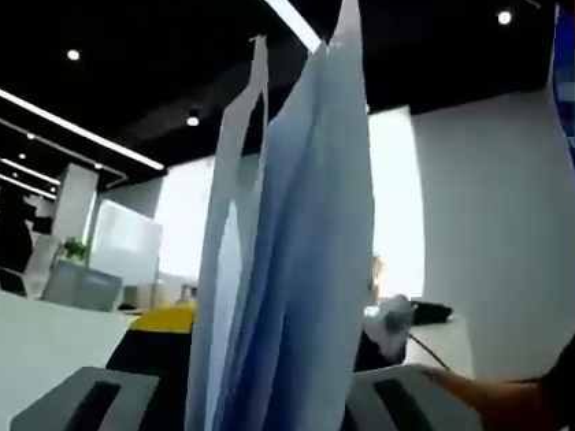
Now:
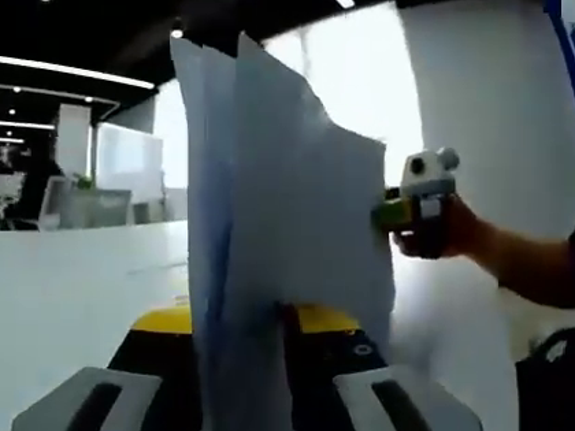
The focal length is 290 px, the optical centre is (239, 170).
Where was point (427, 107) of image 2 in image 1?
[431, 216]
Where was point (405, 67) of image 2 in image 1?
[413, 176]
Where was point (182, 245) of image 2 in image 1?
hidden
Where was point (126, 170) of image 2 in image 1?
[121, 249]
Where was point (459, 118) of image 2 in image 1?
[462, 226]
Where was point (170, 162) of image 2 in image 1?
[167, 247]
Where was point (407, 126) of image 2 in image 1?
[409, 236]
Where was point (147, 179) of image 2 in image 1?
[141, 263]
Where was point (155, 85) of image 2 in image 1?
[164, 166]
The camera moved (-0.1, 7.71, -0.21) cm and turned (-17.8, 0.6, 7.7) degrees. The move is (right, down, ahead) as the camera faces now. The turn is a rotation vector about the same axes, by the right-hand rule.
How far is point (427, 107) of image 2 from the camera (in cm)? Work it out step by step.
Same point in image 1: (431, 216)
Lens distortion: too large to triangulate
Estimated depth ≈ 222.7 cm
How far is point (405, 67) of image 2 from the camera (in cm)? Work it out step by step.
Same point in image 1: (413, 176)
Lens distortion: too large to triangulate
Estimated depth ≈ 234.8 cm
